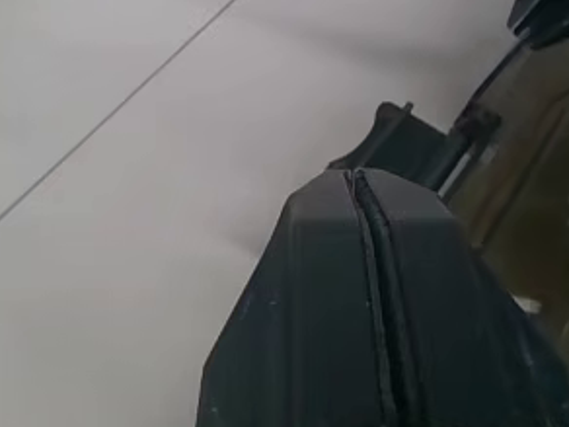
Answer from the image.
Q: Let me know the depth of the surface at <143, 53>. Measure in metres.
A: The surface at <143, 53> has a depth from the camera of 0.282 m.
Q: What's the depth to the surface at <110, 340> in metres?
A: The distance from the camera to the surface at <110, 340> is 0.203 m.
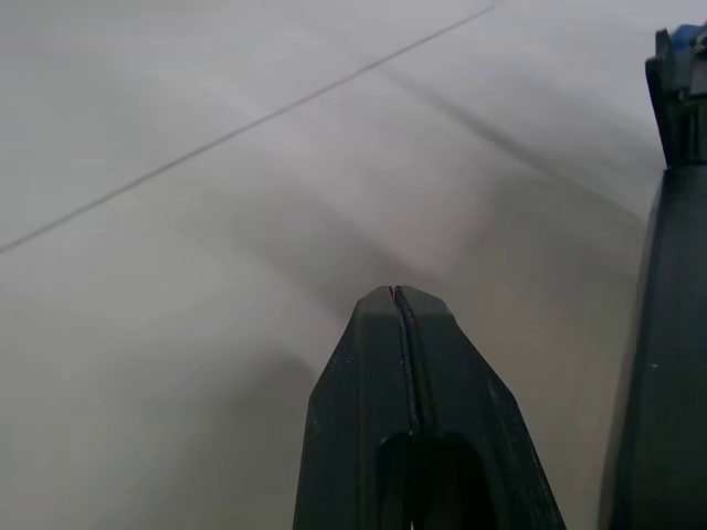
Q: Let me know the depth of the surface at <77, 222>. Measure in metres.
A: The surface at <77, 222> has a depth from the camera of 0.136 m.
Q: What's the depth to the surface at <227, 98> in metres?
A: The distance from the camera to the surface at <227, 98> is 0.188 m.
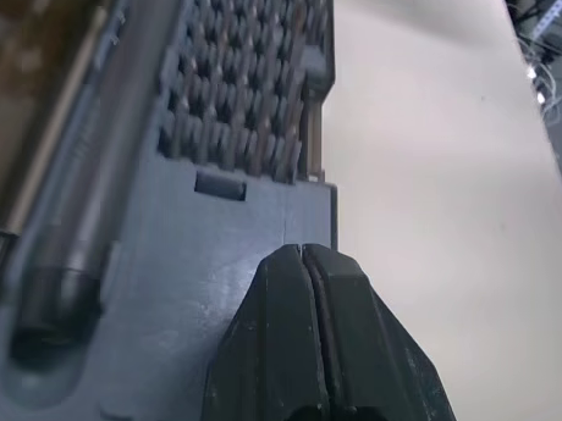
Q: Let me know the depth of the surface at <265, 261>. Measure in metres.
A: The surface at <265, 261> has a depth from the camera of 0.086 m.
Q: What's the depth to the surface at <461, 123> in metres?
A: The distance from the camera to the surface at <461, 123> is 0.194 m.
